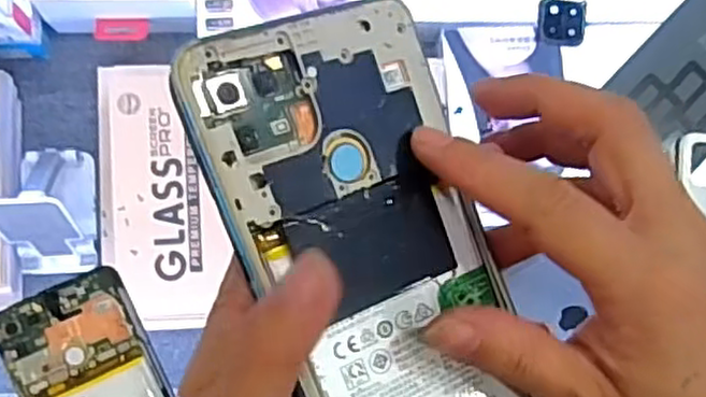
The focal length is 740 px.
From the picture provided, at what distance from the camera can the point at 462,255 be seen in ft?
0.724

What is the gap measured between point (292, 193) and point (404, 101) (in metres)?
0.046

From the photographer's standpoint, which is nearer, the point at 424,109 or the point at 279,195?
the point at 279,195

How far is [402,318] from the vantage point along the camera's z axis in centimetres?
21.1

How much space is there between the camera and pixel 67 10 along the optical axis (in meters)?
0.666

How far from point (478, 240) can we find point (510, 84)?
1.86 inches

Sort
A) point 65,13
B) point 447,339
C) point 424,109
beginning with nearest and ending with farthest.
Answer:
point 447,339
point 424,109
point 65,13

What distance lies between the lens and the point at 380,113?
0.215 m

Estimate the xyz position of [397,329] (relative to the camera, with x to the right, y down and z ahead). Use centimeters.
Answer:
(1.3, 3.8, 21.0)

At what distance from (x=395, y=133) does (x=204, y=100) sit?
5.5cm

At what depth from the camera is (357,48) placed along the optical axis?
0.704 feet

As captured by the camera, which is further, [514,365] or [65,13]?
[65,13]

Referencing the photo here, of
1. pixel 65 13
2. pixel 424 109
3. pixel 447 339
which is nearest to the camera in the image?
pixel 447 339

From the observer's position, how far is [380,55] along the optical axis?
0.717 feet

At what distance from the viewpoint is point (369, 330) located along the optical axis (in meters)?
0.207

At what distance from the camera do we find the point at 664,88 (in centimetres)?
43.6

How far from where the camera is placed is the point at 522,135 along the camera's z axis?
244 mm

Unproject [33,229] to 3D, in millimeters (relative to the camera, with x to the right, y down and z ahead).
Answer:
(-264, 28, 624)

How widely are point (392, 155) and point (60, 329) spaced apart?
0.255 metres

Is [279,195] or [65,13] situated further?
[65,13]

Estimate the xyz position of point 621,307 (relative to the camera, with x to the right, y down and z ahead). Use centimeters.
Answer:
(7.2, 2.9, 19.2)
